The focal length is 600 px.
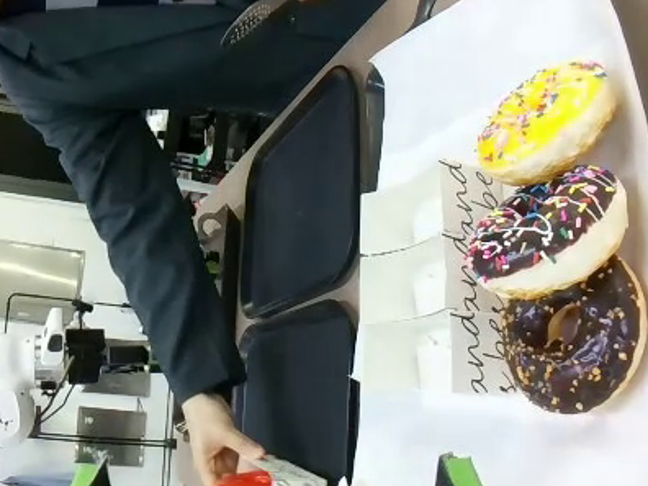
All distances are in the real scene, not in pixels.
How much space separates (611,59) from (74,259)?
11.719ft

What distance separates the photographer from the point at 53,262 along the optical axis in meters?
3.390

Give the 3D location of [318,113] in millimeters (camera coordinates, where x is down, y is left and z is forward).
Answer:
(-156, 5, 708)

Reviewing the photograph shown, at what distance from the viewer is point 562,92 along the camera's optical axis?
0.290 m

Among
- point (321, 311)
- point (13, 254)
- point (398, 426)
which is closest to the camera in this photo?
point (398, 426)

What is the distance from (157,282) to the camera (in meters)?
0.731

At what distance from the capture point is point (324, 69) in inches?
29.90

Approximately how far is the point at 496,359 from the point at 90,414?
11.019 feet

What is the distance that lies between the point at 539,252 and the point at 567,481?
13.5cm

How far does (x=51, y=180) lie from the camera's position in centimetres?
351.8

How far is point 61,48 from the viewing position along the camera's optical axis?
642 mm

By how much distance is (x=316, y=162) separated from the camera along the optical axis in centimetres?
69.0

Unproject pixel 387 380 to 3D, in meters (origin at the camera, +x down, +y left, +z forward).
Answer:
(0.103, -0.049, 0.443)

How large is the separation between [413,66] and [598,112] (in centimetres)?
25.3

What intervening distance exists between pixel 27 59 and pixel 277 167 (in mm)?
359

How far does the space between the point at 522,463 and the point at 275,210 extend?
0.531 meters

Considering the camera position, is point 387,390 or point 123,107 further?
point 123,107

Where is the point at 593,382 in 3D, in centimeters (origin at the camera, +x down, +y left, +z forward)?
(6.3, -13.1, 26.2)

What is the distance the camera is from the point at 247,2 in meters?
0.656

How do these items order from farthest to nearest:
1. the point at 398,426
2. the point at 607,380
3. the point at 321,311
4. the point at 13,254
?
the point at 13,254
the point at 321,311
the point at 398,426
the point at 607,380

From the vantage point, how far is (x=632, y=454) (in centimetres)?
25.9

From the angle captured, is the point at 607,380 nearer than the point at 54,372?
Yes

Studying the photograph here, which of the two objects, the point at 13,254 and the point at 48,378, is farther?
the point at 13,254
